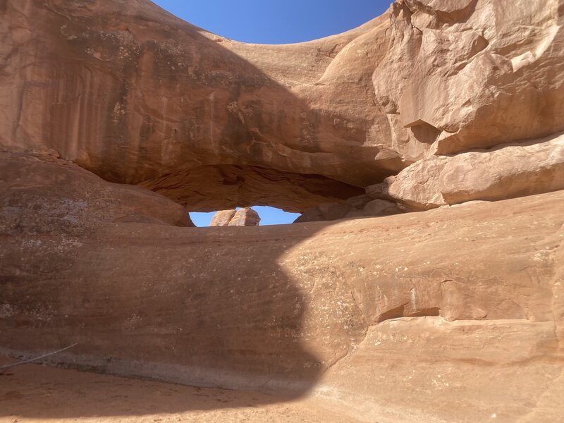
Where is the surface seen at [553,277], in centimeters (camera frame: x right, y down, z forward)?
(251, 61, 425)

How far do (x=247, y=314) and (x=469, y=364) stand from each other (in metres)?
2.32

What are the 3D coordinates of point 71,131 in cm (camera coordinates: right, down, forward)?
(-367, -140, 802)

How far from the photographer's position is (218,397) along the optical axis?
4.50 meters

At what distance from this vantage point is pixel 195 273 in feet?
18.5

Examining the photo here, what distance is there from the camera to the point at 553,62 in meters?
6.44

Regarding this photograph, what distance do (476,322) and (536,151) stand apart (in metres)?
3.36

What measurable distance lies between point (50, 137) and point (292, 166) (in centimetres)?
437

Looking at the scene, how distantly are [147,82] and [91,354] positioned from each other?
5.06m

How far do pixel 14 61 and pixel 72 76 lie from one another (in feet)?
2.94

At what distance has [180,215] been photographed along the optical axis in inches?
321

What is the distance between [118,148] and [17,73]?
198cm

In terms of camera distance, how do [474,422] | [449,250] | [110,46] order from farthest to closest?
1. [110,46]
2. [449,250]
3. [474,422]

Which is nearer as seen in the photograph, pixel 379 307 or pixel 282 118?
pixel 379 307

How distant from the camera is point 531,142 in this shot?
6836 millimetres

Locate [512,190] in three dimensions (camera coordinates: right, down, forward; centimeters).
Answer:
(327, -29, 652)

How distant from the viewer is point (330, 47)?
377 inches

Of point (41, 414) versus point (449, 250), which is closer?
point (41, 414)

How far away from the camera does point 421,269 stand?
480 cm

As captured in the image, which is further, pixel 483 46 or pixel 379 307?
pixel 483 46

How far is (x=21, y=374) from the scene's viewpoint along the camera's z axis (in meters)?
4.85

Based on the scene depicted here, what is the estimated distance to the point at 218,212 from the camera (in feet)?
83.6

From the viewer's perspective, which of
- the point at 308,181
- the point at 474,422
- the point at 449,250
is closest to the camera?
the point at 474,422
